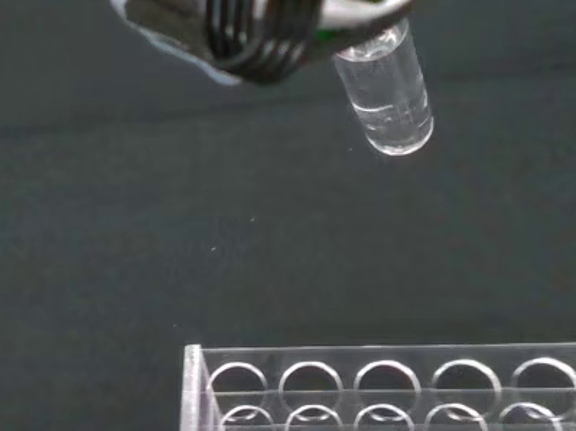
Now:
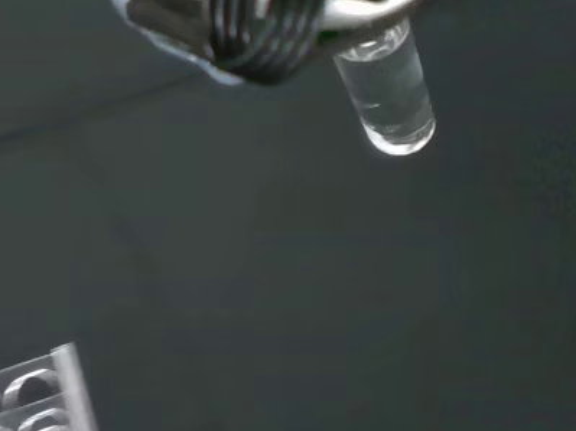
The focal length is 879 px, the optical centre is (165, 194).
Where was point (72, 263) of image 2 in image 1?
out of view
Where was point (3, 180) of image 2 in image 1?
out of view
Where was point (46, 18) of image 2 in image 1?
out of view
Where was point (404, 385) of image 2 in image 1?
out of view
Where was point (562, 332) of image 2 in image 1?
out of view
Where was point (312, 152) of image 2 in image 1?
out of view
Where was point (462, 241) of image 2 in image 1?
out of view
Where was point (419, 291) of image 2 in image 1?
out of view
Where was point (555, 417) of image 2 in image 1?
out of view
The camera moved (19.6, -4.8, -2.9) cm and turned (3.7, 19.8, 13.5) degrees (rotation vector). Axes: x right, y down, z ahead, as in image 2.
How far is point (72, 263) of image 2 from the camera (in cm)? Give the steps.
Same point in image 1: out of view, so can't triangulate
Depth ~ 46.7 cm
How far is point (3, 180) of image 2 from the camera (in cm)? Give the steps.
Same point in image 1: out of view, so can't triangulate
Depth ~ 50.3 cm
